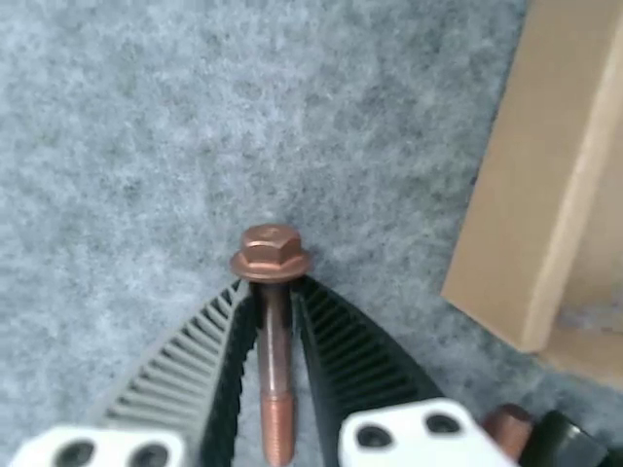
Query: Any idea how far the surface at <159, 170> is from the copper bolt at pixel <272, 322>?
Result: Approx. 2.0 inches
Query: If I'm looking through this camera, how far away is the surface at <159, 170>?
Result: Approx. 4.6 inches
Query: How far does the camera sit from the copper bolt at pixel <272, 322>?
Result: Approx. 4.6 inches
Query: Estimate the camera's range to the surface at <90, 259>.
Result: Approx. 4.7 inches
Query: Say how far the surface at <536, 50> is from the surface at <90, 259>.
Result: Approx. 5.0 inches
Query: How far apart are the surface at <214, 233> and the surface at <531, 27> in real space, point to point?
Result: Approx. 3.9 inches
Query: Estimate how far from the lens the surface at <214, 233> is.
Result: Approx. 4.7 inches
Query: Distance from the surface at <495, 244> to the surface at <510, 309>?
Result: Approx. 0.7 inches
